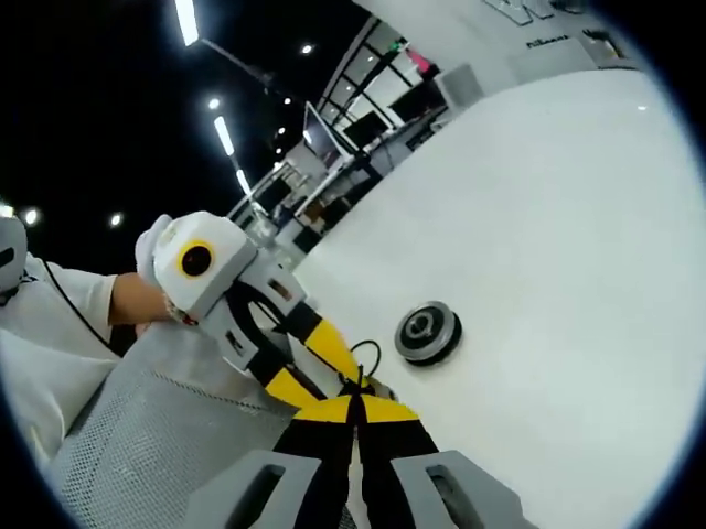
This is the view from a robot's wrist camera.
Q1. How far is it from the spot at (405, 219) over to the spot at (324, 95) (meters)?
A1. 4.346

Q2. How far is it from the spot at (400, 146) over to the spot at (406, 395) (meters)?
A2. 2.070

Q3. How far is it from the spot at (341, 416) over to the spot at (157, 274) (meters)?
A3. 0.141

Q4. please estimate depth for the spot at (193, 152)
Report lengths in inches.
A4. 90.1

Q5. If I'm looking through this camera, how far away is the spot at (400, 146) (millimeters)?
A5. 1756

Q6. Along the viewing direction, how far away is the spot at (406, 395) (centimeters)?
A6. 13.1

